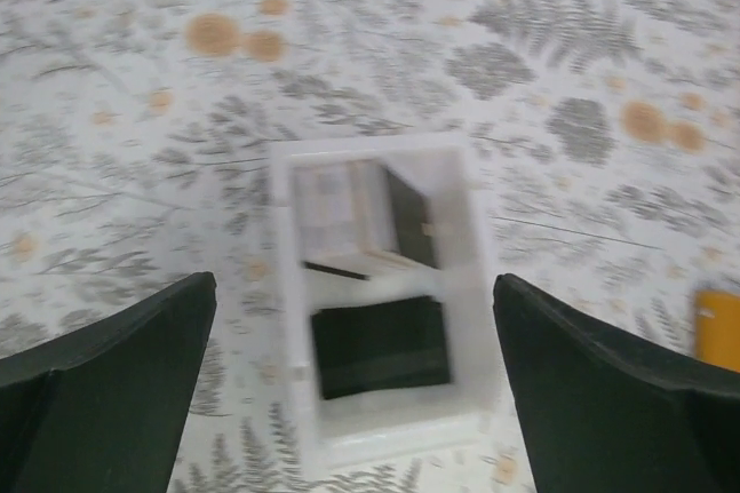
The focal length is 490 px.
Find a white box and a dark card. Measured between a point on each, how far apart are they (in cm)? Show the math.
White box: pixel (470, 287), depth: about 29.8 cm
Dark card: pixel (379, 347), depth: about 32.0 cm
Offset in the image plane: about 6.9 cm
Depth offset = 32.0 - 29.8 = 2.2 cm
Straight-line distance = sqrt(offset in the image plane^2 + depth offset^2) = sqrt(6.9^2 + 2.2^2) = 7.2 cm
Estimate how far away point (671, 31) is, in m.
0.446
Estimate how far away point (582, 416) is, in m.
0.092
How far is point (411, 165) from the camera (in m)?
0.291
